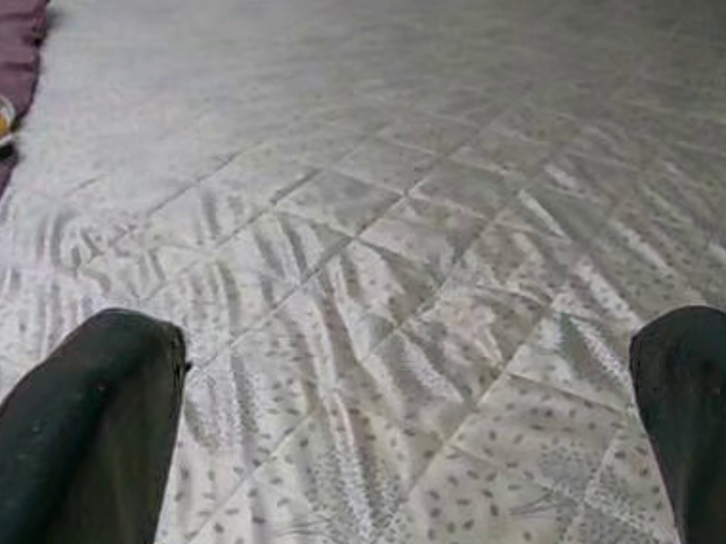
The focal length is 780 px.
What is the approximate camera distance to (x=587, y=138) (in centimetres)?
92.2

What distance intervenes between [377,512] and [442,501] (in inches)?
1.70

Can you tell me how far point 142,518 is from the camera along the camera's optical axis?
0.088 metres

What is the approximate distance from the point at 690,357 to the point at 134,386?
62 mm

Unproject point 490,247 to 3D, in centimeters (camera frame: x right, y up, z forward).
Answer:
(11.8, 2.2, 73.5)

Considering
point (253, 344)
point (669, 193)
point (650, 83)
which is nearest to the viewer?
point (253, 344)

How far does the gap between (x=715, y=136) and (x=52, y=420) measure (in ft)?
3.270

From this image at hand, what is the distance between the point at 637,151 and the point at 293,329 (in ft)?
1.618

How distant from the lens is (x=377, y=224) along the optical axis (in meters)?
0.757

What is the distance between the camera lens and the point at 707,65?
1122 millimetres

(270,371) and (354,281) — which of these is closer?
(270,371)

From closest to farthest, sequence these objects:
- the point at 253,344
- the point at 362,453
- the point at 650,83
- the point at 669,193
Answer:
the point at 362,453 < the point at 253,344 < the point at 669,193 < the point at 650,83

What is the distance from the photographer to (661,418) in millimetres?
98

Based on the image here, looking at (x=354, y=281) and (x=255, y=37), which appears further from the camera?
(x=255, y=37)

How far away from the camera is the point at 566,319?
655 mm

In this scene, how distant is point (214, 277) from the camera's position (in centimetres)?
68.2

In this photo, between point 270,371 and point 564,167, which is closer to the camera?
point 270,371

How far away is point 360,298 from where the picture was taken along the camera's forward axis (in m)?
0.665

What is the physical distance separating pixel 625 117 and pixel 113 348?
38.26 inches

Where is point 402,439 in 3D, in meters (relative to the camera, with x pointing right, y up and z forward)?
(0.027, -0.118, 0.544)

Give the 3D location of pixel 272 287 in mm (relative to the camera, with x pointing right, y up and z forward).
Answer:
(-78, -14, 672)

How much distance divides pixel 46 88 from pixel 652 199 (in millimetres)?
724

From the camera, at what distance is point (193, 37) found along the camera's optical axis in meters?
1.121
